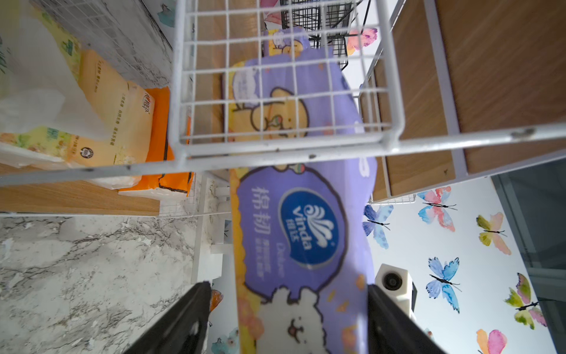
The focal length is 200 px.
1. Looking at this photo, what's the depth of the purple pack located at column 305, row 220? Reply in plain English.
7.5 cm from the camera.
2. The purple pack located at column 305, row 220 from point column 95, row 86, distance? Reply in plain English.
I get 27.7 cm.
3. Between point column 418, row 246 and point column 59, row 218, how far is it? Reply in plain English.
roughly 81.2 cm
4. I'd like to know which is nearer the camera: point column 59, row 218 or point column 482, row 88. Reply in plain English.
I'd say point column 482, row 88.
